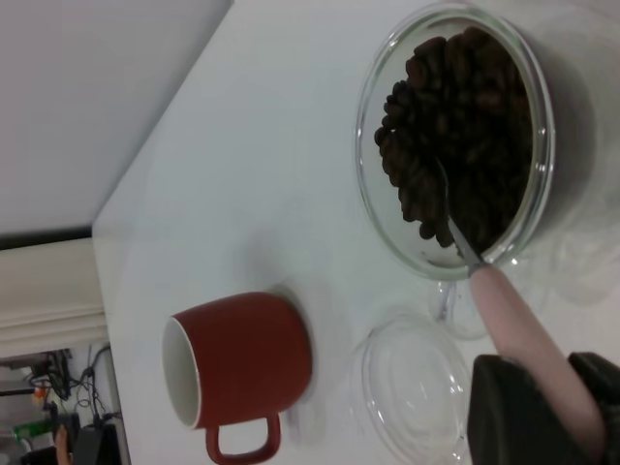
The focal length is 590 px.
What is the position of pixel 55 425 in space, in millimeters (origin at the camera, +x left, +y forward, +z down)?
(828, 1977, 625)

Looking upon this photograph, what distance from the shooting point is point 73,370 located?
1.66 metres

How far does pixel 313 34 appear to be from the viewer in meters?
0.38

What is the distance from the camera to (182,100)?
1.912 ft

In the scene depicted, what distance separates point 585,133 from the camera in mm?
233

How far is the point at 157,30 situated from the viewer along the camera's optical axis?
49.8 cm

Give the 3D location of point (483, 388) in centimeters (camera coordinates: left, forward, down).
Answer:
(-3.5, 11.4, 2.9)

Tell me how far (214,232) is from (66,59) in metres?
0.20

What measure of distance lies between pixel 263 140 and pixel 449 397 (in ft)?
0.78

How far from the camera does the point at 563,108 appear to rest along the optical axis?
24.0cm

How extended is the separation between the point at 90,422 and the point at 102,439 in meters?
0.24

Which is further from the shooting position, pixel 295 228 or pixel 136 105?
pixel 136 105

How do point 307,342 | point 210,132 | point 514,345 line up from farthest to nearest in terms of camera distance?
1. point 210,132
2. point 307,342
3. point 514,345

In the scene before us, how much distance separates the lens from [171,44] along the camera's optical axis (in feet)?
1.71

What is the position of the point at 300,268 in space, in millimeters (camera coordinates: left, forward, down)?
(3, 424, 22)

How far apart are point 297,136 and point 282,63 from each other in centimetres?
5.4

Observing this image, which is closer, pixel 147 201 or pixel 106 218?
pixel 147 201

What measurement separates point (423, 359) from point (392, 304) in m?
0.04

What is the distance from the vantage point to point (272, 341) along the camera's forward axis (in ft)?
1.33

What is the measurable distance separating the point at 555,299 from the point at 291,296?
8.71 inches

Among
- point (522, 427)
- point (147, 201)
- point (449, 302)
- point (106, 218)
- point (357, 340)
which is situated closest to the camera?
point (522, 427)

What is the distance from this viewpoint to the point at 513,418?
9.8 cm

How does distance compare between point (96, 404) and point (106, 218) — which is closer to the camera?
point (106, 218)
